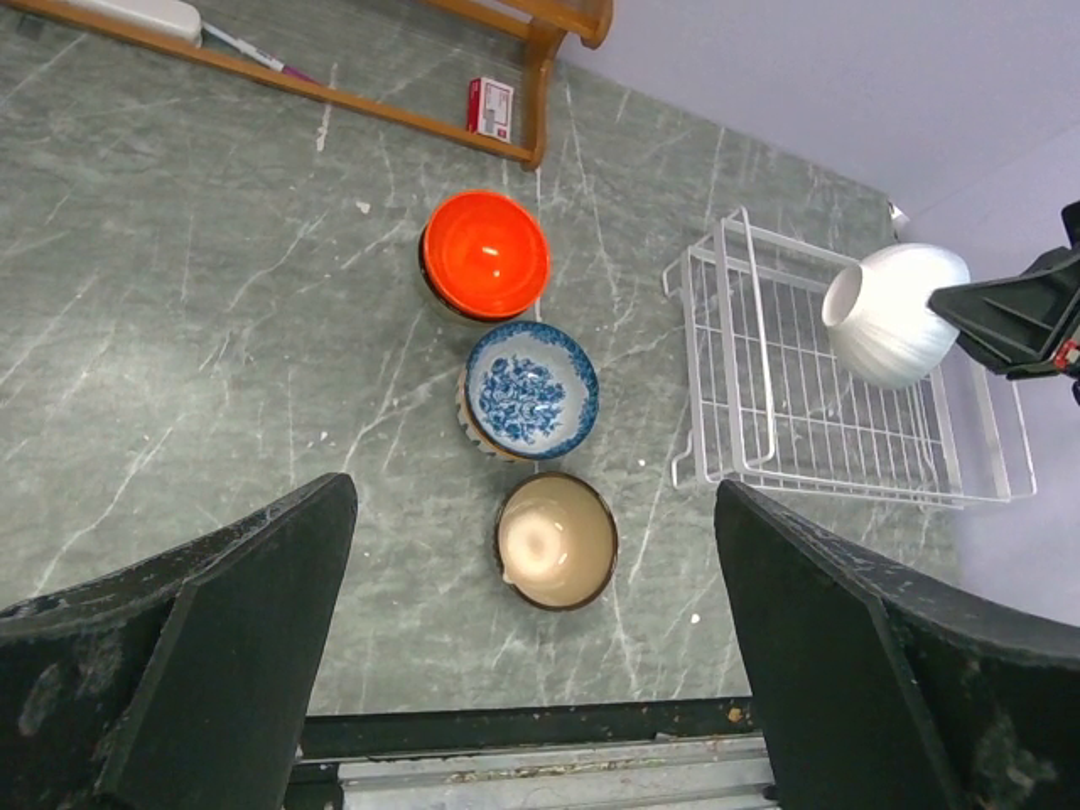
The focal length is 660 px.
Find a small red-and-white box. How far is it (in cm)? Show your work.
Location: (490, 97)
Edges: (468, 107), (512, 110)
Apparent size = √((512 - 468)² + (110 - 107)²) = 44 px
Real size ≈ 4.6 cm
Depth = focal length × real size / apparent size = 660 × 4.6 / 44 = 69.0 cm
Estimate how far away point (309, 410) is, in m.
0.539
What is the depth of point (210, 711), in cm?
8.8
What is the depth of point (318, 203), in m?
0.594
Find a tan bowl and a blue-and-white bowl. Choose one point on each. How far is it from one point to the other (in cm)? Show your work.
Tan bowl: pixel (557, 535), depth ≈ 58.5 cm
Blue-and-white bowl: pixel (530, 387), depth ≈ 59.8 cm
Offset in the image plane ≈ 13.4 cm
Depth offset = 59.8 - 58.5 = 1.3 cm
Straight-line distance = √(offset in the image plane² + depth offset²) = √(13.4² + 1.3²) = 13.5 cm
